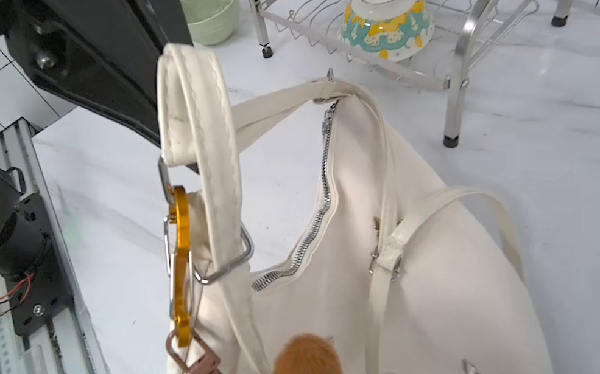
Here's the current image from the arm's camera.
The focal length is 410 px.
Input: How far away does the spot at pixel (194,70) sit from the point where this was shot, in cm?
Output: 11.0 centimetres.
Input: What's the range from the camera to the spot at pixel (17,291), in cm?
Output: 48.0 centimetres.
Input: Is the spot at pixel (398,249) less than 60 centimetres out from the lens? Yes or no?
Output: Yes.
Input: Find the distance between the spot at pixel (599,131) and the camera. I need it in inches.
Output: 17.6 inches.
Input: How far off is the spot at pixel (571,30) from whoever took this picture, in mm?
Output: 529 millimetres.
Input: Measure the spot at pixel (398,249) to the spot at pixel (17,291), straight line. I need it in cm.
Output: 47.7 centimetres.
